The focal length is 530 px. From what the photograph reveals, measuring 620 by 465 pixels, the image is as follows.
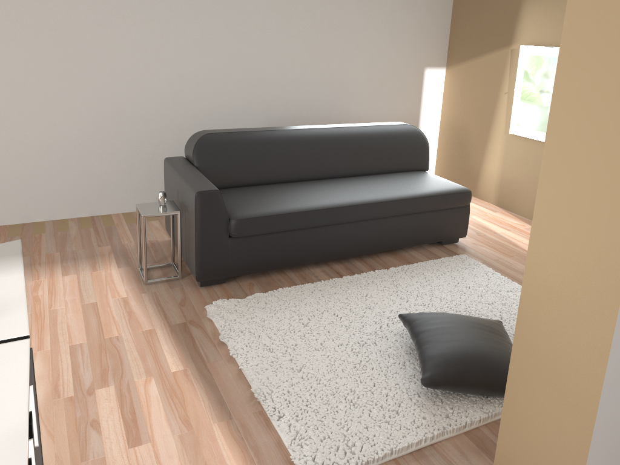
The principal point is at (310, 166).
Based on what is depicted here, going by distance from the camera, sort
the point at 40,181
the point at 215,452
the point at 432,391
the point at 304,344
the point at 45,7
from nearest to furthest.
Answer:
the point at 215,452 < the point at 432,391 < the point at 304,344 < the point at 45,7 < the point at 40,181

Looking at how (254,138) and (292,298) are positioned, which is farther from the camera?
(254,138)

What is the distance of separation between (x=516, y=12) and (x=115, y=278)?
13.4ft

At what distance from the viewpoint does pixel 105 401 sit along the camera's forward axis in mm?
2330

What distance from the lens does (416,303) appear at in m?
3.24

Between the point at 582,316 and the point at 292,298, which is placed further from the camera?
the point at 292,298

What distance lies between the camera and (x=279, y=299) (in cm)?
320

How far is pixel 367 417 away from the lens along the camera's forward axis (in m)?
2.26

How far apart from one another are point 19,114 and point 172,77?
1205 mm

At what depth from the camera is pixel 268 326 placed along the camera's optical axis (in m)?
2.90

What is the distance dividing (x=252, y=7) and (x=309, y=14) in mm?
556

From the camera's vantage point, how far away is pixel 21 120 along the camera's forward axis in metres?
4.10

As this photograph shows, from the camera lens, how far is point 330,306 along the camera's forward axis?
315 cm

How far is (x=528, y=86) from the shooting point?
4809 millimetres

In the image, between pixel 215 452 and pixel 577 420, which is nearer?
pixel 577 420

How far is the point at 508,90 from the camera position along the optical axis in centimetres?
505

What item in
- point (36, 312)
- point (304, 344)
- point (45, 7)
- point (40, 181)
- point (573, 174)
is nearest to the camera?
point (573, 174)

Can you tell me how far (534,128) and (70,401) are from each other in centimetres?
416

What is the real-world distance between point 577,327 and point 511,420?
38 centimetres

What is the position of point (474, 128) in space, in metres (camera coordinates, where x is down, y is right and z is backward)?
(-0.40, 1.70, -5.48)

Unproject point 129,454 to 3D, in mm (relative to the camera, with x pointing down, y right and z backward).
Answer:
(1109, -697, -2054)

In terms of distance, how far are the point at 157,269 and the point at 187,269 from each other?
20 centimetres

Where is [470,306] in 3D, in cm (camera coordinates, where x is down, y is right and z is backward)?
(85, 97, -323)
